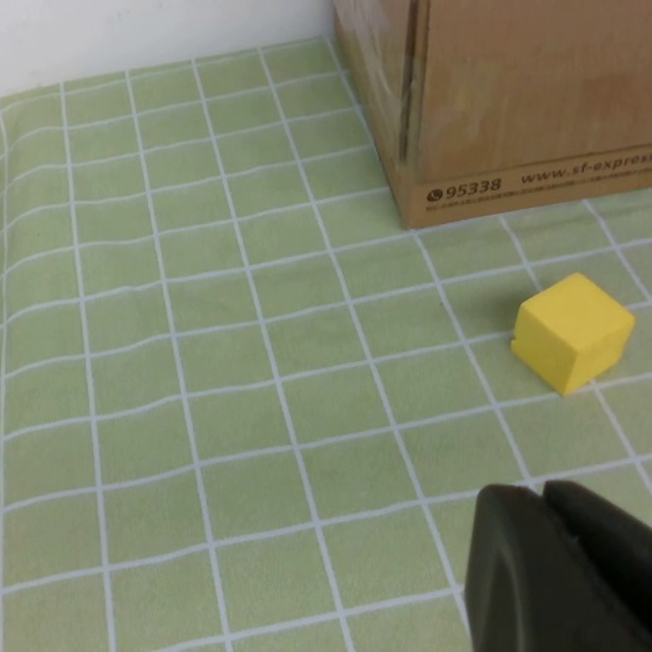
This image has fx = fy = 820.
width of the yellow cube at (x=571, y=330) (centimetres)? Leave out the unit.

5.3

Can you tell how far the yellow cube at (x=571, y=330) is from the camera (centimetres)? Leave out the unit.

37.6

